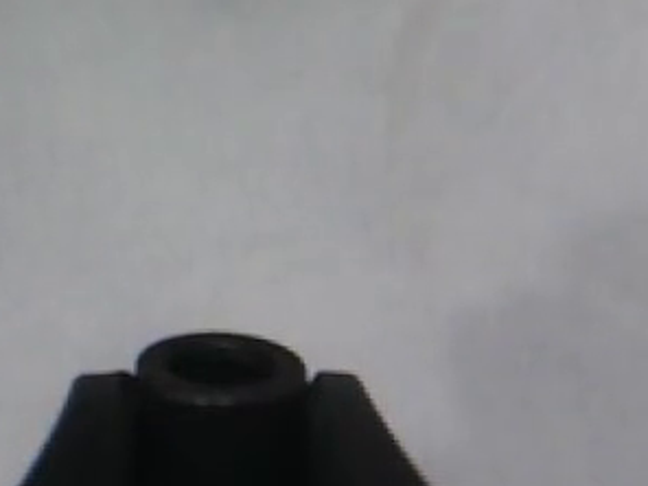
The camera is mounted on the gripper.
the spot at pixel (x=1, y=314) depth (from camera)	289 mm
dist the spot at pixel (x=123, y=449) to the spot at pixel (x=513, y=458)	222 mm
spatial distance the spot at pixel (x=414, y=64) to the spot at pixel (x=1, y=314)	135 mm
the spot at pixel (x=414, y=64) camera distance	310 mm
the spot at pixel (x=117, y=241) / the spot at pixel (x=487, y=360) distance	106 mm
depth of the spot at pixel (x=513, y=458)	307 mm
